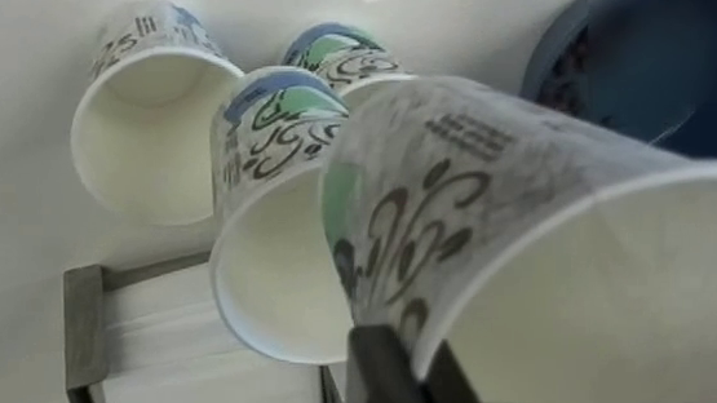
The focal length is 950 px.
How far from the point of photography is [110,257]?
568 mm

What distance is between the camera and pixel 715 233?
19.5 cm

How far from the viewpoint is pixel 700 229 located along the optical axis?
195 mm

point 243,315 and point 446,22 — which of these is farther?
point 446,22

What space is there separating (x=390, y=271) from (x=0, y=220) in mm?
416

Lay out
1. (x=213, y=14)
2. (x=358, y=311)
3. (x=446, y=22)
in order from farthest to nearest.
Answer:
(x=446, y=22) → (x=213, y=14) → (x=358, y=311)

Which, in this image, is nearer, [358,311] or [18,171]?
[358,311]

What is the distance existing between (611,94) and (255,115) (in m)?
0.30

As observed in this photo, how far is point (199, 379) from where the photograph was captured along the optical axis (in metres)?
0.52

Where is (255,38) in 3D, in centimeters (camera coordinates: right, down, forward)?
(-5.7, -8.9, 52.0)

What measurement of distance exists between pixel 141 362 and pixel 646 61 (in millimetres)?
344

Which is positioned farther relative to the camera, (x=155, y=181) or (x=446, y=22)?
(x=446, y=22)

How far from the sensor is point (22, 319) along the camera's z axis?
1.882 feet

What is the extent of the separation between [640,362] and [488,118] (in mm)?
60

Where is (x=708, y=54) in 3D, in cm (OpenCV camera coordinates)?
(20.4, -8.5, 60.2)

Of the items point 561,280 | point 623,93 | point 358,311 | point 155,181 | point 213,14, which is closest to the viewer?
point 358,311

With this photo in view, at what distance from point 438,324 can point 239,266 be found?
18.7 cm

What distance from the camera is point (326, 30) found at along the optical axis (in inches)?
20.04

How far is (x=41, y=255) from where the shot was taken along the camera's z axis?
55.3 cm

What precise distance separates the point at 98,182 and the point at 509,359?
0.852 ft

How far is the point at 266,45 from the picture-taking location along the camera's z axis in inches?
20.67

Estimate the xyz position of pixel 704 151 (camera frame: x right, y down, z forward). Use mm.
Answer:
(208, -29, 615)

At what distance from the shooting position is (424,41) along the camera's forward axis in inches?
21.65
